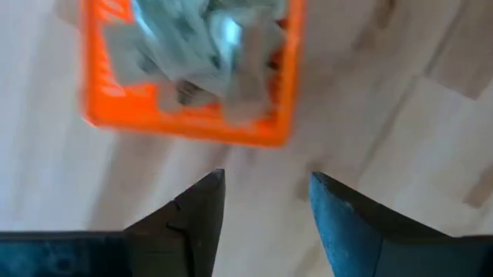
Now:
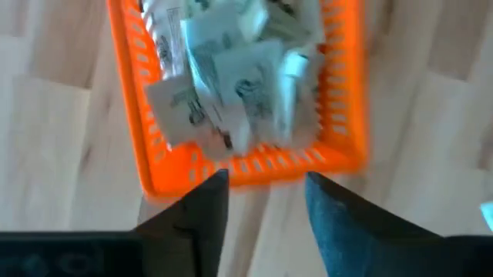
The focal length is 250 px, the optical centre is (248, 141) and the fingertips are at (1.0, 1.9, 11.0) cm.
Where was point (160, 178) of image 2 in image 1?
[104, 109]
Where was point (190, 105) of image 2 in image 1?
[142, 53]
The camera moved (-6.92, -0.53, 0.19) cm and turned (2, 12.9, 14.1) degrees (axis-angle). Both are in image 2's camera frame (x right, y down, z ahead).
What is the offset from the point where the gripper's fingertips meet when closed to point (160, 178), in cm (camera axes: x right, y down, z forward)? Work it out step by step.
Same point in image 1: (104, 109)
Lens distortion: small
Corrected for the turn = (104, 109) rotated by (-2, -12.9, -14.1) degrees = (14, 163)
Parallax in x = 14 - 160 = -146 px
Pixels from centre = 14 - 248 = -234 px
Depth = (focal length * move right - pixels from centre * move ahead) / parallax = (250 * (-6.92) - (-234) * 0.19) / (-146) = (-1730 - (-44.46)) / (-146) = -1685.54 / (-146) = 11.5 cm
Right of the camera = (x - centre x) * depth / focal length = (160 - 248) * 11.5 / 250 = -4.0 cm
Down from the camera = (y - centre y) * depth / focal length = (178 - 141) * 11.5 / 250 = 1.7 cm
Offset = (right, down, depth) - fingertips = (-4.0, 1.7, 11.5) - (1.0, 1.9, 11.0) = (-5.0, -0.2, 0.5) cm
Would the fingertips close on that exact spot? no
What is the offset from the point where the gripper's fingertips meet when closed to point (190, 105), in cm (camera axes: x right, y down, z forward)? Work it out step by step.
Same point in image 1: (142, 53)
Lens distortion: small
Corrected for the turn = (142, 53) rotated by (-2, -12.9, -14.1) degrees = (48, 90)
Parallax in x = 48 - 190 = -142 px
Pixels from centre = 48 - 248 = -200 px
Depth = (focal length * move right - pixels from centre * move ahead) / parallax = (250 * (-6.92) - (-200) * 0.19) / (-142) = (-1730 - (-38)) / (-142) = -1692 / (-142) = 11.9 cm
Right of the camera = (x - centre x) * depth / focal length = (190 - 248) * 11.9 / 250 = -2.8 cm
Down from the camera = (y - centre y) * depth / focal length = (105 - 141) * 11.9 / 250 = -1.7 cm
Offset = (right, down, depth) - fingertips = (-2.8, -1.7, 11.9) - (1.0, 1.9, 11.0) = (-3.8, -3.6, 0.9) cm
Would the fingertips close on that exact spot? no
